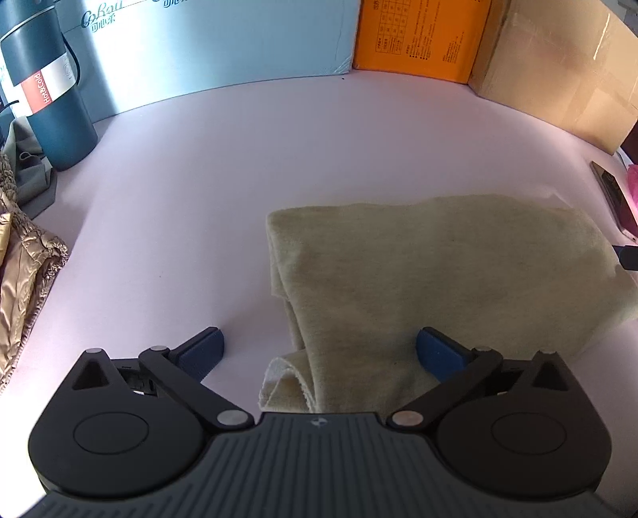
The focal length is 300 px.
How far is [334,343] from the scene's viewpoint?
0.377ft

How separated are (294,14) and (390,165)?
0.218 m

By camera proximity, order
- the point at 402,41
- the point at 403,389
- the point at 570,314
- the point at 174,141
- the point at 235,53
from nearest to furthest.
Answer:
the point at 403,389, the point at 570,314, the point at 174,141, the point at 235,53, the point at 402,41

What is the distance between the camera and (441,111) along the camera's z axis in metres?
0.306

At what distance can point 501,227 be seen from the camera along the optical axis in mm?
176

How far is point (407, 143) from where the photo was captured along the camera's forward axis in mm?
253

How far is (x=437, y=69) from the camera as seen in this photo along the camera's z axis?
36.0 centimetres

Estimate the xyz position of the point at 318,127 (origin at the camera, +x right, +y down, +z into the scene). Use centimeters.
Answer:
(-0.1, -12.4, 25.7)

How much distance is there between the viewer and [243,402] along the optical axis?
0.125 meters

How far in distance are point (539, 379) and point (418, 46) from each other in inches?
17.22

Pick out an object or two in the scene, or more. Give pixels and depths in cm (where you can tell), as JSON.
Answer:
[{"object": "light blue box", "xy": [207, 52], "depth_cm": 25.9}, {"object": "folded beige garment", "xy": [438, 271], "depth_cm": 14.9}, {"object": "golden quilted garment", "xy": [24, 279]}, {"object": "orange box", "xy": [419, 40], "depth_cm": 32.0}, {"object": "teal flask", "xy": [52, 107]}, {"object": "cardboard box", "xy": [558, 71]}]

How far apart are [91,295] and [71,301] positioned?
1.9 centimetres

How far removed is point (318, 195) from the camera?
20.5 cm

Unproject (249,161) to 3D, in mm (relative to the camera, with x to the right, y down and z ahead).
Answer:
(-56, -79, 223)

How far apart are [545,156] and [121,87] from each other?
53.5 centimetres

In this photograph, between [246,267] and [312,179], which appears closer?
[246,267]

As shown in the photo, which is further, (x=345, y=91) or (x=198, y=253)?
(x=345, y=91)

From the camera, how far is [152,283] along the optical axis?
6.21 inches
